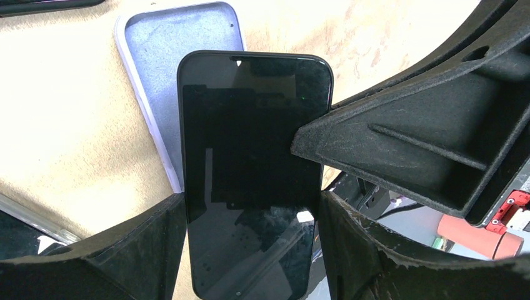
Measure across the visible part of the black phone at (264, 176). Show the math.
Real size ≈ 6.9 cm
Edges: (184, 174), (321, 178)
Size in the image = √((321 - 184)² + (178 - 174)²) = 137 px
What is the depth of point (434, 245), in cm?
60.9
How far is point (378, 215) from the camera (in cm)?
39.1
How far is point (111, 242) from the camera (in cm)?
7.9
